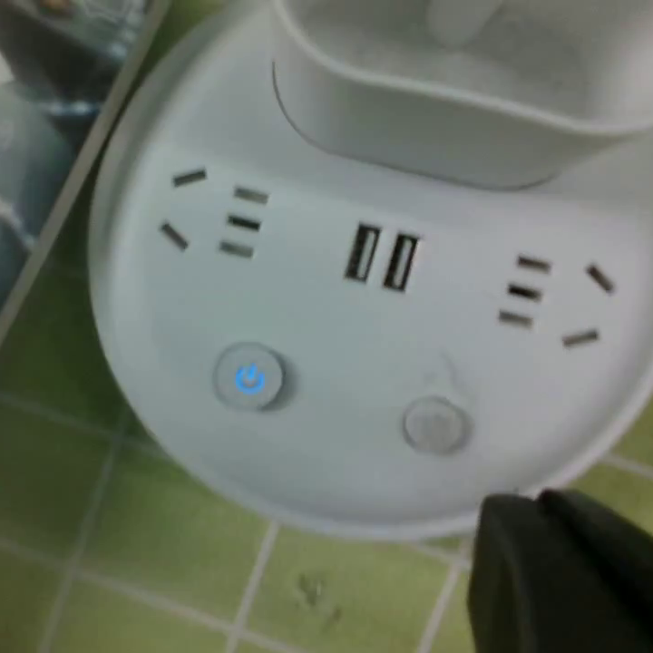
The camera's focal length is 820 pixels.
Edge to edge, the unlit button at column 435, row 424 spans 1.6 centimetres.
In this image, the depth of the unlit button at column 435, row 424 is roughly 19.0 centimetres.
